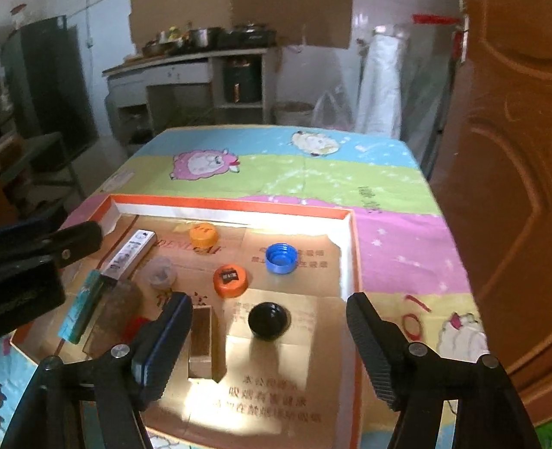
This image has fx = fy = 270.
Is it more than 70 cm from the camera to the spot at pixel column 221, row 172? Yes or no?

no

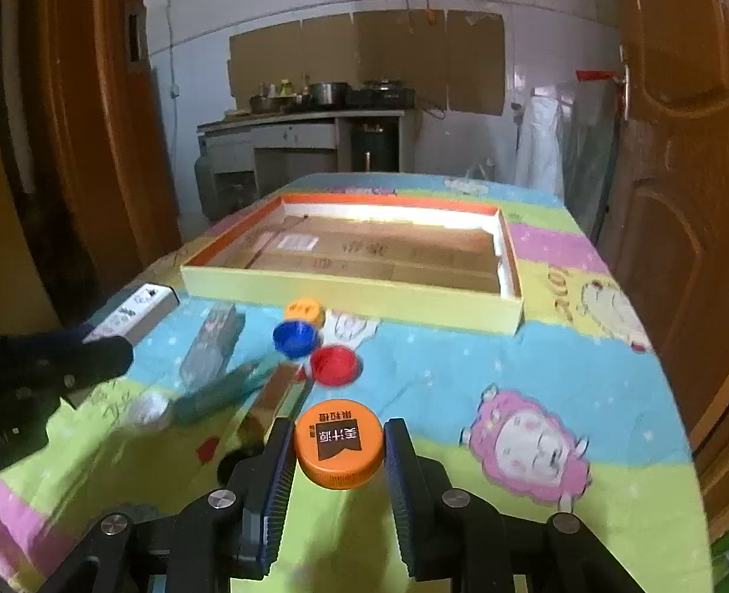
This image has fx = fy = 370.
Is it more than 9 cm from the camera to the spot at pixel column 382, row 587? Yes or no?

yes

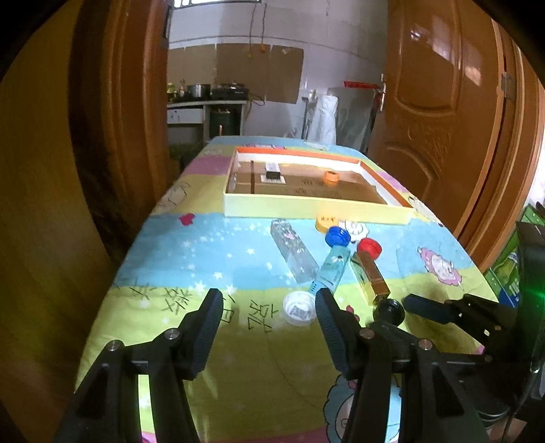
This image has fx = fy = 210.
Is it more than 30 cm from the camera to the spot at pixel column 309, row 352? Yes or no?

no

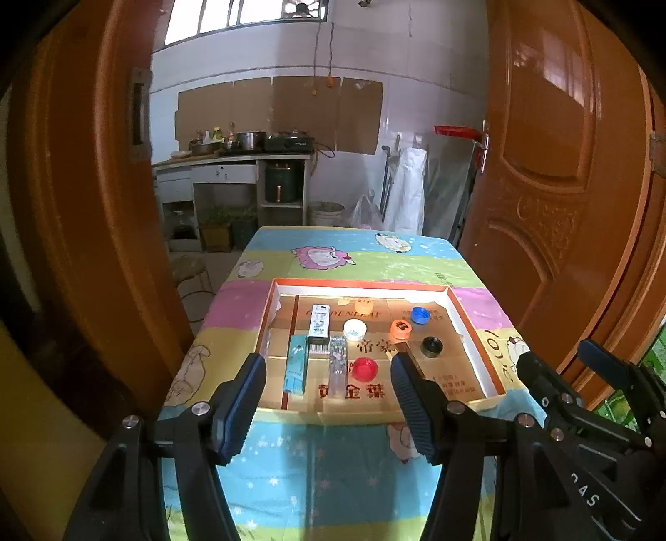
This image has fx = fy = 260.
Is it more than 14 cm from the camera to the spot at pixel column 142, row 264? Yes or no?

yes

